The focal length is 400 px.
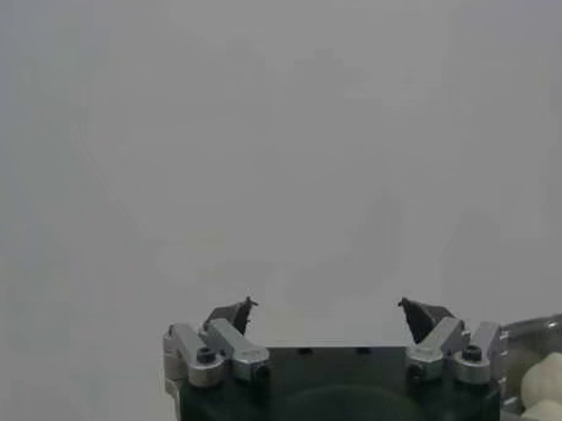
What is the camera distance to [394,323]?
62.3 centimetres

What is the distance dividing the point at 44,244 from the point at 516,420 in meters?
0.638

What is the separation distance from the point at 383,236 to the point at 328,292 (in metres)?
0.124

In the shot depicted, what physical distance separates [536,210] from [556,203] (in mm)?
36

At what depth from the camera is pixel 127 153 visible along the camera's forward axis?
2.065 feet

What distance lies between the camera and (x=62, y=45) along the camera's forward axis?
632mm

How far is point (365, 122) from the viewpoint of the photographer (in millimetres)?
632

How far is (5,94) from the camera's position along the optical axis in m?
0.630

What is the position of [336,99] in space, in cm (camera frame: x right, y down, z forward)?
(8.9, -17.5, 63.3)

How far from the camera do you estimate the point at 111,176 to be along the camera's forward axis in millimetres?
628

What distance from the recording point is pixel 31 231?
0.624 meters

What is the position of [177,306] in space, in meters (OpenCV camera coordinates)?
(-0.156, 0.147, 0.622)

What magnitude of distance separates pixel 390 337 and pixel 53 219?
548 millimetres

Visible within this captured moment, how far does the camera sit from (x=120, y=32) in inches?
24.88

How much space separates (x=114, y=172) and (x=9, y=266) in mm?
208

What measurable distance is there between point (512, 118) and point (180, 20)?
1.814ft

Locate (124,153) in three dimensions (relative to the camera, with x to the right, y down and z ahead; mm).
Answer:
(-238, -87, 629)

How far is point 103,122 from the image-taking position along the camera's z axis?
2.067 ft
